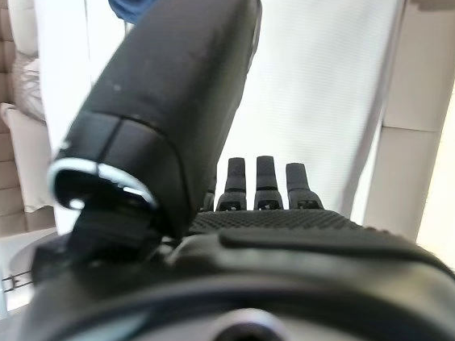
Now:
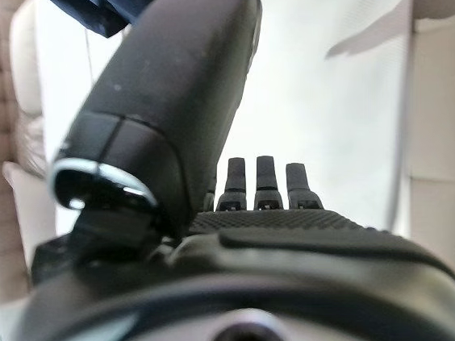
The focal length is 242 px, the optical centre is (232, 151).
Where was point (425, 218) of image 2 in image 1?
[392, 164]
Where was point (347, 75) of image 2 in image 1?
[333, 9]
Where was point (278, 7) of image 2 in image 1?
out of view
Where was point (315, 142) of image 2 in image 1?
[294, 77]
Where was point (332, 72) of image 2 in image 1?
[319, 5]
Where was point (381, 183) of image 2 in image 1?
[353, 123]
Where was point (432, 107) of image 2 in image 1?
[417, 56]
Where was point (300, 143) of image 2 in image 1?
[280, 78]
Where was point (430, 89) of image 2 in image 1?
[417, 36]
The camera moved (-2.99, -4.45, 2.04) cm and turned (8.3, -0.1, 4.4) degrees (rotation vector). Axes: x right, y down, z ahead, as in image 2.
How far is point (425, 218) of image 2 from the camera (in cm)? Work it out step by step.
Same point in image 1: (392, 164)
Lens distortion: small
With the camera's turn undone = (392, 164) rotated by (-8.3, 0.1, -4.4) degrees = (397, 187)
Shift in y = 187 − 218 = -31 px
Pixels from centre = 187 − 151 = 36 px
Depth = (focal length × move down − pixels from centre × move ahead) ÷ shift = (242 × (-4.45) − 36 × 2.04) ÷ (-31) = (-1076.9 − 73.44) ÷ (-31) = -1150.34 ÷ (-31) = 37.1 cm
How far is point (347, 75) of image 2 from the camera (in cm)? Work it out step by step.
Same point in image 1: (333, 9)
Lens distortion: small
With the camera's turn undone = (333, 9) rotated by (-8.3, 0.1, -4.4) degrees = (317, 46)
Shift in x = 317 − 347 = -30 px
Pixels from centre = 317 − 232 = 85 px
Depth = (focal length × move right − pixels from centre × move ahead) ÷ shift = (242 × (-2.99) − 85 × 2.04) ÷ (-30) = (-723.58 − 173.4) ÷ (-30) = -896.98 ÷ (-30) = 29.9 cm
